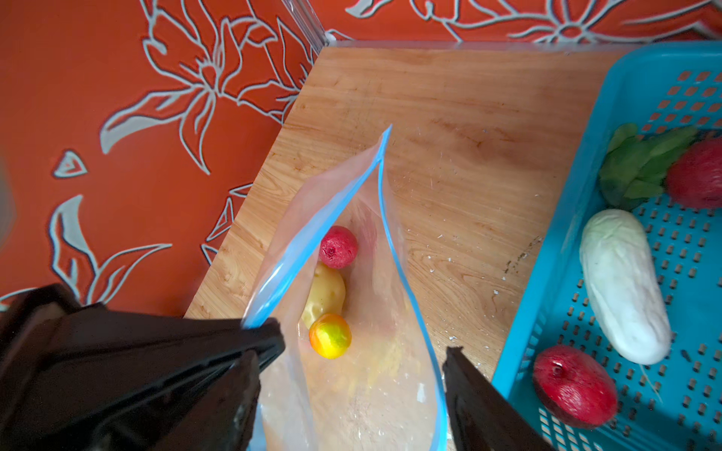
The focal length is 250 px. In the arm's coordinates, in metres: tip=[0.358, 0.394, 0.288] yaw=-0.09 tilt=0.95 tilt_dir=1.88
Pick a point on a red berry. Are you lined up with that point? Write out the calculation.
Red berry: at (338, 247)
Going straight down, the gripper lands at: (453, 335)
Gap right in the image ≈ -0.138 m
Gap up in the image ≈ 0.111 m
Image right, in the arm's axes = (cos(yaw), sin(yaw)) = (cos(-0.09), sin(-0.09)) = (0.996, -0.090)
Image up, in the arm's axes = (-sin(yaw), cos(yaw)) = (0.090, 0.996)
Move = gap right × image right + gap up × image up = -0.138 × (0.996, -0.090) + 0.111 × (0.090, 0.996) = (-0.127, 0.123) m
Goal = tip + move = (0.358, 0.394) + (-0.127, 0.123) = (0.231, 0.517) m
Distance to move = √((-0.127)² + 0.123²) = 0.177 m
Lined up (within 0.02 m)? 0.177 ≥ 0.02, so no
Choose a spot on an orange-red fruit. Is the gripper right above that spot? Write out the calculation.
Orange-red fruit: at (331, 336)
Going straight down, the gripper lands at: (453, 335)
Gap right in the image ≈ -0.129 m
Gap up in the image ≈ -0.001 m
Image right, in the arm's axes = (cos(yaw), sin(yaw)) = (cos(-0.09), sin(-0.09)) = (0.996, -0.090)
Image up, in the arm's axes = (-sin(yaw), cos(yaw)) = (0.090, 0.996)
Move = gap right × image right + gap up × image up = -0.129 × (0.996, -0.090) + (-0.001) × (0.090, 0.996) = (-0.129, 0.011) m
Goal = tip + move = (0.358, 0.394) + (-0.129, 0.011) = (0.229, 0.405) m
Distance to move = √((-0.129)² + 0.011²) = 0.129 m
Lined up (within 0.02 m)? 0.129 ≥ 0.02, so no
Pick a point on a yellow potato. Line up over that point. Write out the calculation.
Yellow potato: at (326, 293)
Going straight down, the gripper lands at: (453, 335)
Gap right in the image ≈ -0.160 m
Gap up in the image ≈ 0.052 m
Image right, in the arm's axes = (cos(yaw), sin(yaw)) = (cos(-0.09), sin(-0.09)) = (0.996, -0.090)
Image up, in the arm's axes = (-sin(yaw), cos(yaw)) = (0.090, 0.996)
Move = gap right × image right + gap up × image up = -0.160 × (0.996, -0.090) + 0.052 × (0.090, 0.996) = (-0.155, 0.066) m
Goal = tip + move = (0.358, 0.394) + (-0.155, 0.066) = (0.203, 0.460) m
Distance to move = √((-0.155)² + 0.066²) = 0.168 m
Lined up already (within 0.02 m)? 0.168 ≥ 0.02, so no
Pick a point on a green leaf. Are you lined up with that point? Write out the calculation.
Green leaf: at (641, 164)
Going straight down, the gripper lands at: (453, 335)
Gap right in the image ≈ 0.207 m
Gap up in the image ≈ 0.151 m
Image right, in the arm's axes = (cos(yaw), sin(yaw)) = (cos(-0.09), sin(-0.09)) = (0.996, -0.090)
Image up, in the arm's axes = (-sin(yaw), cos(yaw)) = (0.090, 0.996)
Move = gap right × image right + gap up × image up = 0.207 × (0.996, -0.090) + 0.151 × (0.090, 0.996) = (0.220, 0.132) m
Goal = tip + move = (0.358, 0.394) + (0.220, 0.132) = (0.578, 0.526) m
Distance to move = √(0.220² + 0.132²) = 0.257 m
Lined up (within 0.02 m)? 0.257 ≥ 0.02, so no
